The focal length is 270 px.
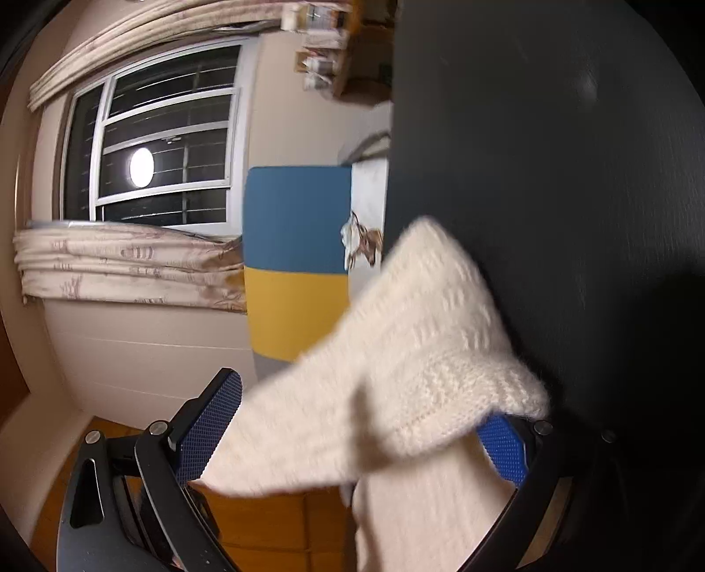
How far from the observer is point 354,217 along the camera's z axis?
0.748 meters

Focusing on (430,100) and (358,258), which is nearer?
(430,100)

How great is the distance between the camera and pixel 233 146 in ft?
3.452

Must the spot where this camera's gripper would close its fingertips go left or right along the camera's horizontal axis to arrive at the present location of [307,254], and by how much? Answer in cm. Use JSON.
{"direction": "left", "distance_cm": 14.0}

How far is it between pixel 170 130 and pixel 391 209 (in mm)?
1396

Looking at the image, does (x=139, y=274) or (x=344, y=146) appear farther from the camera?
(x=139, y=274)

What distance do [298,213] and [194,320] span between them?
822mm

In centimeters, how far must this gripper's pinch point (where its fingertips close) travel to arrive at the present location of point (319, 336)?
89.4

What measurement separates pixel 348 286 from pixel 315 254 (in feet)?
0.515

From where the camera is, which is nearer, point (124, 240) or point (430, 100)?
point (430, 100)

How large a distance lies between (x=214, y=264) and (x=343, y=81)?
900 mm

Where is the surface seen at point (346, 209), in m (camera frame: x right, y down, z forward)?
(-0.005, -0.276, 0.858)

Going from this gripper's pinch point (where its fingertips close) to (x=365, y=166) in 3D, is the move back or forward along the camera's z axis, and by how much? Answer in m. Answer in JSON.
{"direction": "forward", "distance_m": 0.554}

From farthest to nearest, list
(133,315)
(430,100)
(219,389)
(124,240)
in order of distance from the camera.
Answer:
(133,315) → (124,240) → (430,100) → (219,389)

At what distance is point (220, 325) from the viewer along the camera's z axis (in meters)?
1.250

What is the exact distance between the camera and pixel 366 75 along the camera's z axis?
86.6 cm

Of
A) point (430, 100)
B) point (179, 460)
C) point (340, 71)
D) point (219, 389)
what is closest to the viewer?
point (179, 460)

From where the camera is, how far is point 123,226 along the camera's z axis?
2.990ft

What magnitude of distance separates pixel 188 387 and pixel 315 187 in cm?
134.6

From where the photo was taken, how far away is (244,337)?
128.4cm

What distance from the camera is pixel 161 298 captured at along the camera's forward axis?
1.047 m

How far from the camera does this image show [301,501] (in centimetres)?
117.1

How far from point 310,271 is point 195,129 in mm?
974

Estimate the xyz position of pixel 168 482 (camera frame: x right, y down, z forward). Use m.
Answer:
(-0.047, 0.050, 0.046)

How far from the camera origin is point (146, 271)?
0.961m

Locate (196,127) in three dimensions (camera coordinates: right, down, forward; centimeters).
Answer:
(-75.4, -82.7, 100.1)

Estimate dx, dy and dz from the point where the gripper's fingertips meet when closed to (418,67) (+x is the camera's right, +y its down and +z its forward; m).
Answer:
(0.070, -0.264, 0.064)
